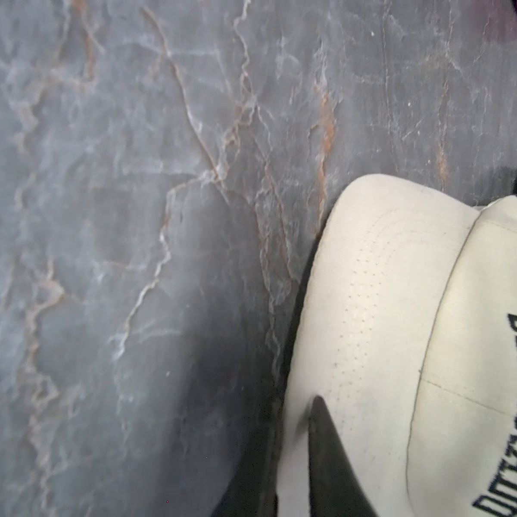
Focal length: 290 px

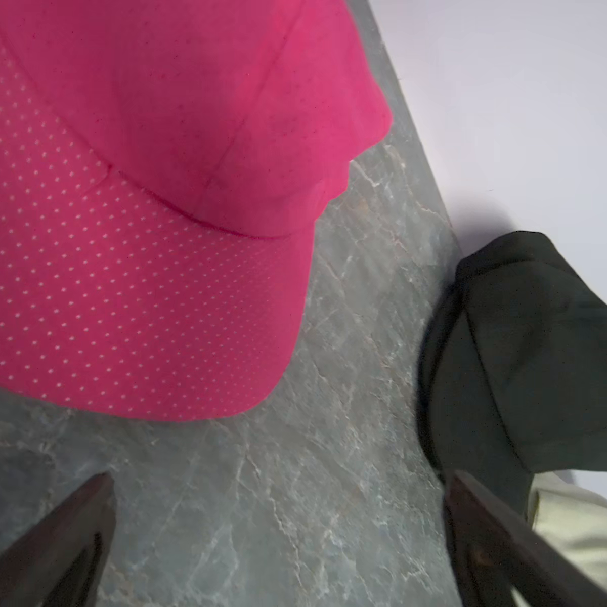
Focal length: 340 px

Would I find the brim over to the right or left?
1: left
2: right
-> 1
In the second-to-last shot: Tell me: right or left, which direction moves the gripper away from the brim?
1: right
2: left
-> 2
